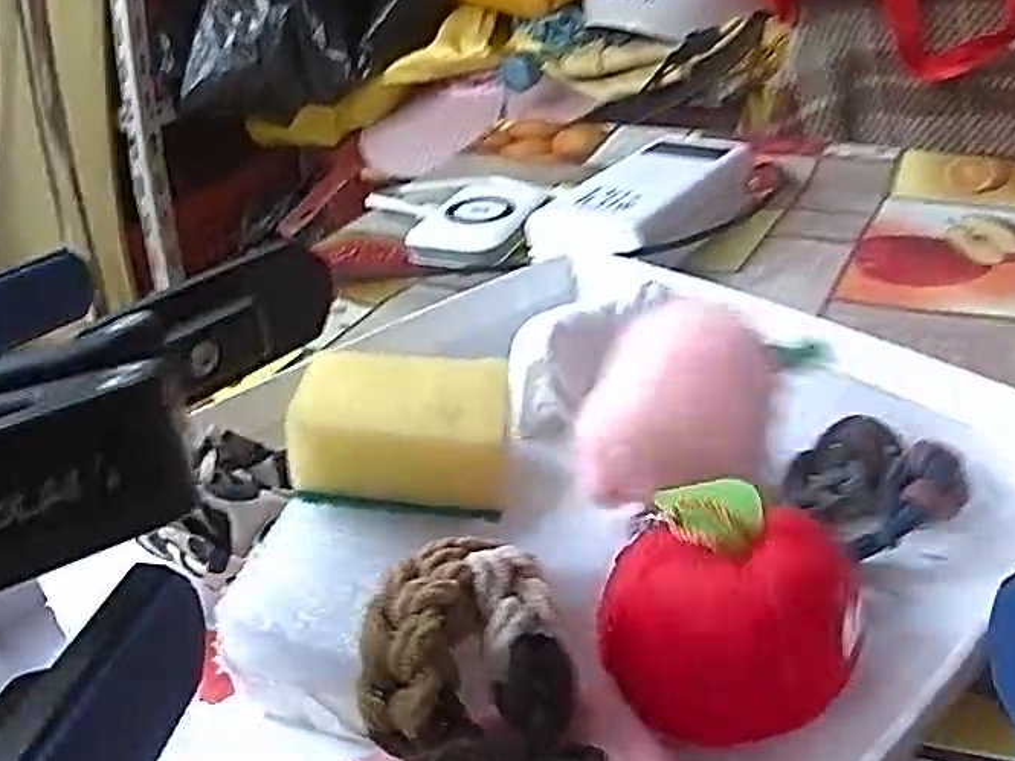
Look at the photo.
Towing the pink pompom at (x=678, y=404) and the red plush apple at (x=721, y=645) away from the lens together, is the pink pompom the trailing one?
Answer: no
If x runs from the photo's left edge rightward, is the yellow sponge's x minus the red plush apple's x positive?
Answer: no
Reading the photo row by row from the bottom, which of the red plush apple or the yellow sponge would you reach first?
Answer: the red plush apple
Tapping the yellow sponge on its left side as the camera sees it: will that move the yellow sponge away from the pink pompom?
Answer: no
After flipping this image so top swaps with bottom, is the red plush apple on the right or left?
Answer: right
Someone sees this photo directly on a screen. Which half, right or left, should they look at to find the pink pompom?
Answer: right
